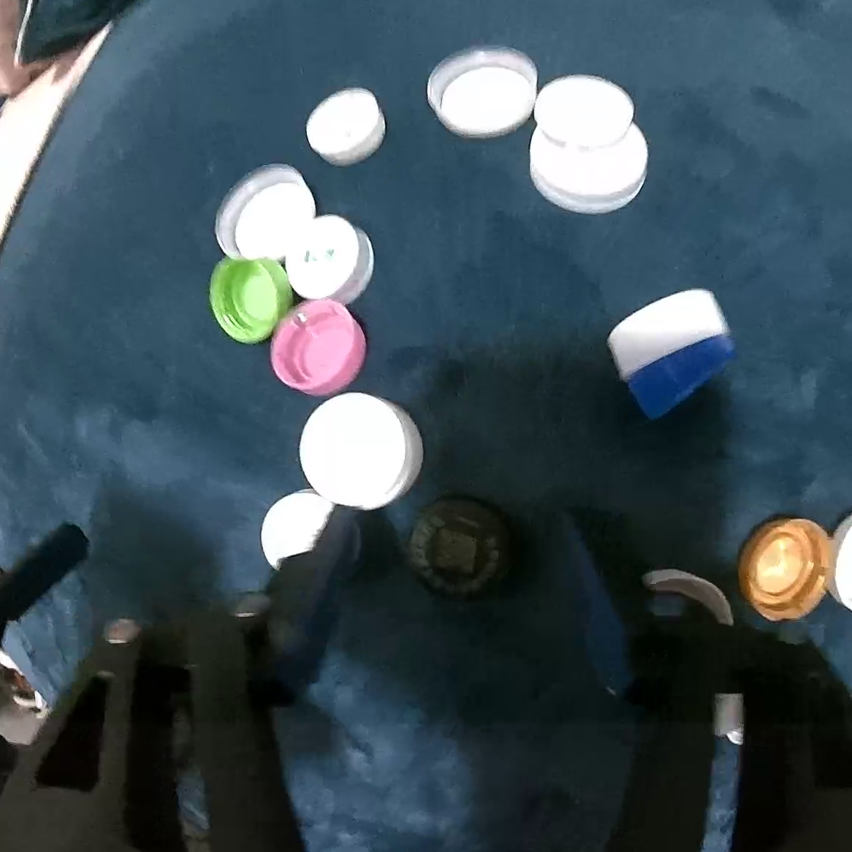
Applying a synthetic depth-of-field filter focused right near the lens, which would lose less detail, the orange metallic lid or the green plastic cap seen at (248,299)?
The orange metallic lid.
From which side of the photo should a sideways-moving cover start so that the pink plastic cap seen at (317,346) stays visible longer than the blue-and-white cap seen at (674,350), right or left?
Right.
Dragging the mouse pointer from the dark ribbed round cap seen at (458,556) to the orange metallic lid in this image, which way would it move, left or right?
Right.
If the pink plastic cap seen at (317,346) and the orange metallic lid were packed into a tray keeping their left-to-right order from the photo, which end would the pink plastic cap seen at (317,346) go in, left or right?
Left.
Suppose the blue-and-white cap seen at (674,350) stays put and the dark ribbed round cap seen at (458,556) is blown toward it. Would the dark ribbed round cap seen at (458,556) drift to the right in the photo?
Yes.
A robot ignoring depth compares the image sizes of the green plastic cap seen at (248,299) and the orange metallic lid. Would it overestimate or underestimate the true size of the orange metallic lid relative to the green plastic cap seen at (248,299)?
Overestimate.
